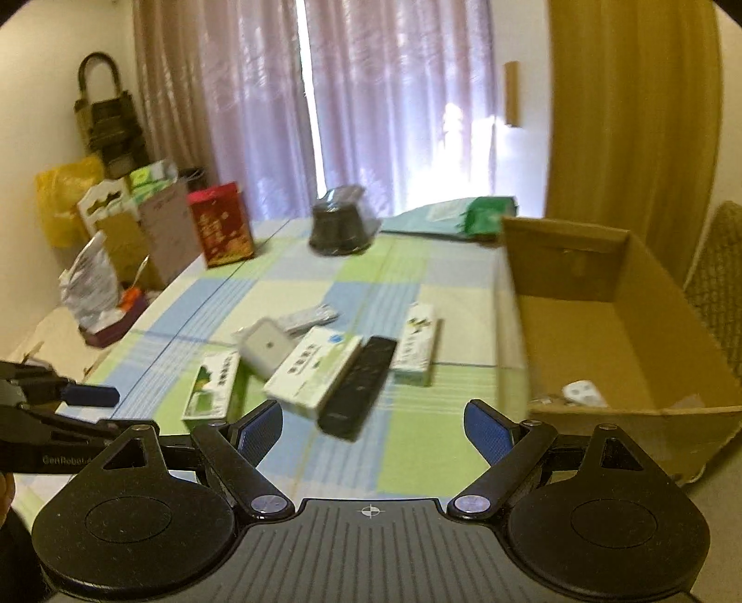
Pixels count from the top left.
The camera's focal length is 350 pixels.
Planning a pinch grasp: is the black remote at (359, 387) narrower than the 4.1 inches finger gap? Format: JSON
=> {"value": true}
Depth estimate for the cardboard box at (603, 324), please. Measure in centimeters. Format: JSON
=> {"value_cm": 42}
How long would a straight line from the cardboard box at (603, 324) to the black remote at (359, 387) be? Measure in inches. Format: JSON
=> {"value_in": 14}
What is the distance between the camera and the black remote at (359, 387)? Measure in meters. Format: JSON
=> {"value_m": 0.37}
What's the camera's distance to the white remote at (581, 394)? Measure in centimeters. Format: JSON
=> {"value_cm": 32}
